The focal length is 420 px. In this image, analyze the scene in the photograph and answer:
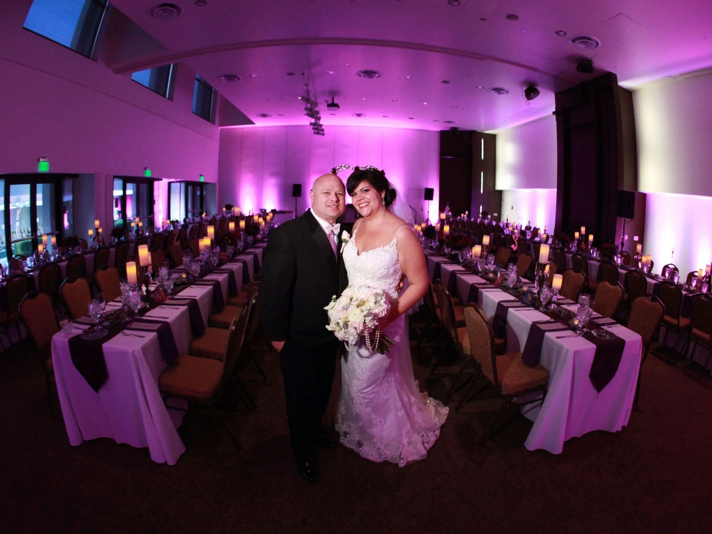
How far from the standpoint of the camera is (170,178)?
12.6m

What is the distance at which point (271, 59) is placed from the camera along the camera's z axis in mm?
8240

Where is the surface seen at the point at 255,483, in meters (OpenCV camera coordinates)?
(-0.65, 1.42, 2.74)

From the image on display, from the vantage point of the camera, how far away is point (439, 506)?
2.56 metres

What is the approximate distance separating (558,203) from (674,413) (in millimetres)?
7698

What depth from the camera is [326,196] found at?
237 centimetres

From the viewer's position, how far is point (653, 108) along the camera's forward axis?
8.47 m

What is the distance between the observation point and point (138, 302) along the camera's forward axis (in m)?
3.46

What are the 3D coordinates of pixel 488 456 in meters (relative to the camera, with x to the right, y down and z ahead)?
(0.97, 1.38, 3.04)

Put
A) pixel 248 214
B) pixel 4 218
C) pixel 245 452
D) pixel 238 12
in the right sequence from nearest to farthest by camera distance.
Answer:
pixel 245 452 < pixel 238 12 < pixel 4 218 < pixel 248 214

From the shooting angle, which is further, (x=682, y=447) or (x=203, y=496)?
(x=682, y=447)

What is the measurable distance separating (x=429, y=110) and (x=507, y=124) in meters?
3.99

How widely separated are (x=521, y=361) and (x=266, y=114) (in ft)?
44.1

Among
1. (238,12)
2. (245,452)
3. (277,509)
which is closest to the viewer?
(277,509)

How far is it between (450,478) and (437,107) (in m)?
11.5

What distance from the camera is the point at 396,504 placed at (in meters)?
2.57

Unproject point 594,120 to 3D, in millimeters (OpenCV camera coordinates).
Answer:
(5119, -3139, 8882)

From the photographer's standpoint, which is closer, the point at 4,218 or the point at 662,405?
the point at 662,405

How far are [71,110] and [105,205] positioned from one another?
2.19 metres

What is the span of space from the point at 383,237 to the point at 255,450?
182cm

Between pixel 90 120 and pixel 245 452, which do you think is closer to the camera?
pixel 245 452

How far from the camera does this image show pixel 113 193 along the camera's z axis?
10.2 meters

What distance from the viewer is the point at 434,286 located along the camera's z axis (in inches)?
180
